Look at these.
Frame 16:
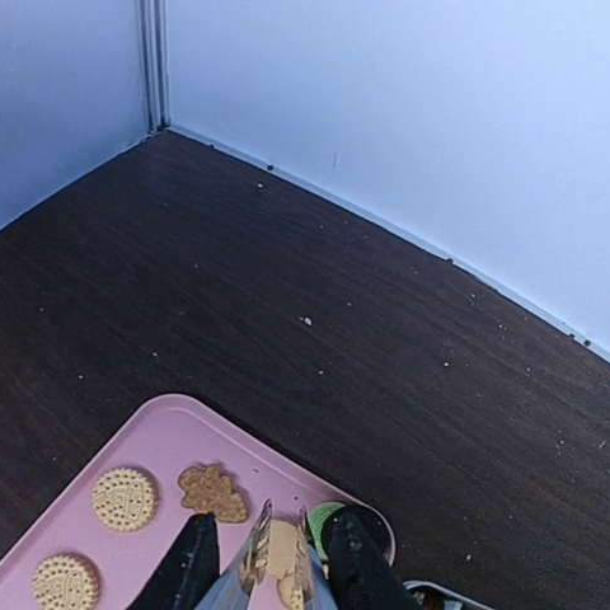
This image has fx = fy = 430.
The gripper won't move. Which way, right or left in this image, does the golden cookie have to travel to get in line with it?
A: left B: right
B
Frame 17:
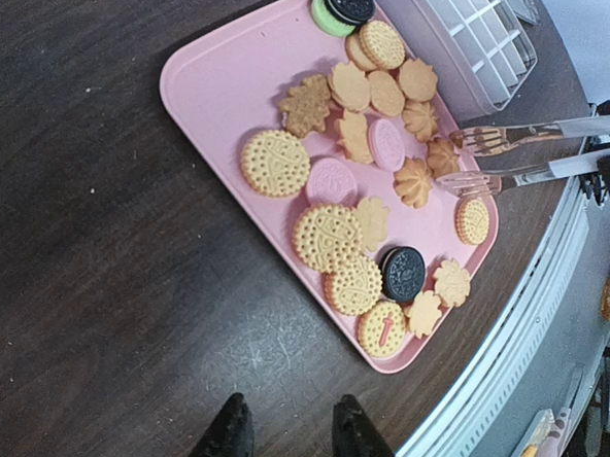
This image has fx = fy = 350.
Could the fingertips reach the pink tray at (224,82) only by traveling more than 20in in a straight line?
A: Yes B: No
B
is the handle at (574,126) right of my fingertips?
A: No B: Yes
B
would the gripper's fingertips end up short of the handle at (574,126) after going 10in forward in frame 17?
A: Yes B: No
B
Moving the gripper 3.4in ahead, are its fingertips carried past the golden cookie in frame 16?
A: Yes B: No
B
